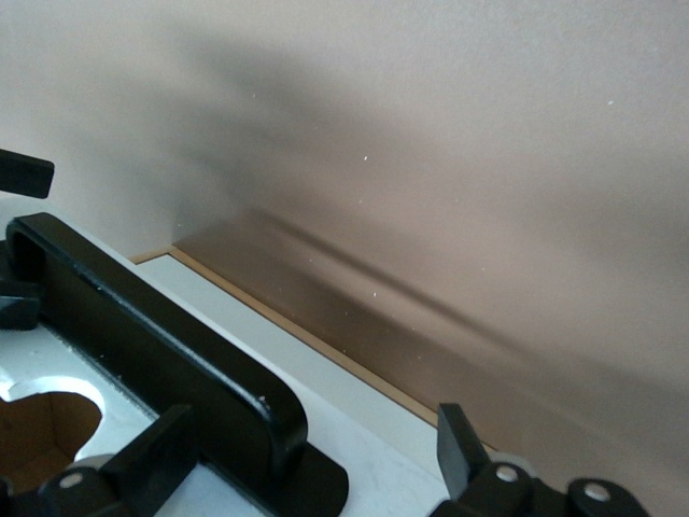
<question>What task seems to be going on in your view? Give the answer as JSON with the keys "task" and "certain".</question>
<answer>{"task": "unclear; a black handle on a white surface is in view, but nothing is clearly being done with it", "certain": false}</answer>
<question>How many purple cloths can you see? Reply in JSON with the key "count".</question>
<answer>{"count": 0}</answer>
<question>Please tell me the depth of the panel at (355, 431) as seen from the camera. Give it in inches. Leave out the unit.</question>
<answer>6.9</answer>
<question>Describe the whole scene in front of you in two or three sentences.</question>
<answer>A black, rounded handle-like bar sits over a white surface with a brown edge, with a rounded cut-out at the lower left. Black parts with round metal fasteners show along the bottom of the view. Behind them is a plain greyish-brown surface with soft shadows and a few small light specks.</answer>
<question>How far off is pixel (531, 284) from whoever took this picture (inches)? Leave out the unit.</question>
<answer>9.0</answer>
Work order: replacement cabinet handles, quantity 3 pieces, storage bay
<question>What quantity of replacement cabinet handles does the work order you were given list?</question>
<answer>3 pieces</answer>
